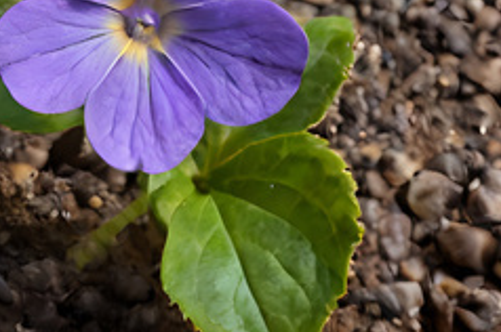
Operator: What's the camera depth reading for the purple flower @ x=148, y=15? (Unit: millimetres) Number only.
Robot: 161
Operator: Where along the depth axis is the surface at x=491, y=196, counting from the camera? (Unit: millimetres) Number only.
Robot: 194
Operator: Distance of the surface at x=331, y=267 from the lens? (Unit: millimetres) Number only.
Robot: 159
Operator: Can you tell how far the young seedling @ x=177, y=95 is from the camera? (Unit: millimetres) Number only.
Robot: 158
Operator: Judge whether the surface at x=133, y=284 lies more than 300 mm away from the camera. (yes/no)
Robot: No
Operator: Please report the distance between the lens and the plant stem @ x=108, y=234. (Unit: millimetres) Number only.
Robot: 177
